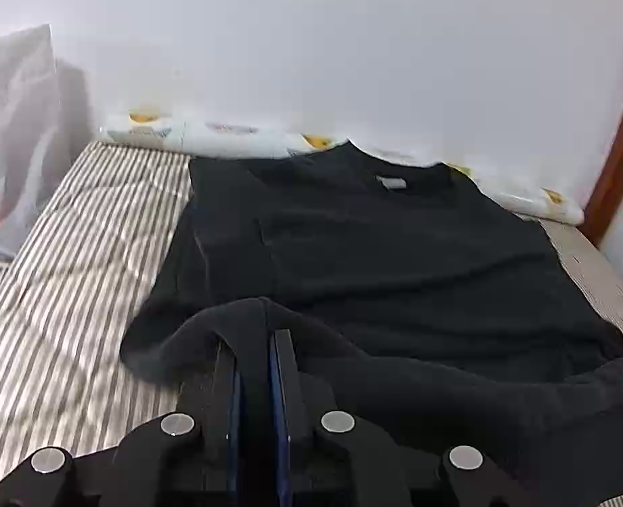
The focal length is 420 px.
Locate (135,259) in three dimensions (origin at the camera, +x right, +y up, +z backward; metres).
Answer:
(-0.155, -0.006, -0.345)

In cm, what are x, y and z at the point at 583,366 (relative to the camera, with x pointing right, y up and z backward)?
(28.7, -11.8, -35.6)

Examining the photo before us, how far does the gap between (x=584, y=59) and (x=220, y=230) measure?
2.346 feet

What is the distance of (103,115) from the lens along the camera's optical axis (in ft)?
1.681

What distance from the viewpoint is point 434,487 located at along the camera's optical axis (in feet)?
0.225

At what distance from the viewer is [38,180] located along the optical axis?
452 mm

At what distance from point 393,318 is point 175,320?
0.183 m

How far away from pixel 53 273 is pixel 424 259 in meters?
0.364

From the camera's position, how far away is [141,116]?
1.660 ft

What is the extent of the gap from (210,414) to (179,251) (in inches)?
10.05

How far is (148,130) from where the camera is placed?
493 millimetres

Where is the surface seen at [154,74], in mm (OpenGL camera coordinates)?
(-207, 243, -498)

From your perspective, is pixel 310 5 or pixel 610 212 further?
pixel 610 212

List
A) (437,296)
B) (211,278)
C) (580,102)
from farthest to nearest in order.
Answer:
(580,102) → (437,296) → (211,278)

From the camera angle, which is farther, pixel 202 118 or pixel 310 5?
pixel 202 118

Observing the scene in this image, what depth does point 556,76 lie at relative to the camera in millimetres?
598

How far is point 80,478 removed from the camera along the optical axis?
0.205ft

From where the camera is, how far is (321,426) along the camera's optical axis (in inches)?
3.12

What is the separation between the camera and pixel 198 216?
0.354m

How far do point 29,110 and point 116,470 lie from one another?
0.511 meters

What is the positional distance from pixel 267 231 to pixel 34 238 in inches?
8.70

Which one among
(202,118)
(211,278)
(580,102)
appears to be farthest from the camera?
(580,102)

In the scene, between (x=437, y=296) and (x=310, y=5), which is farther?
(x=310, y=5)
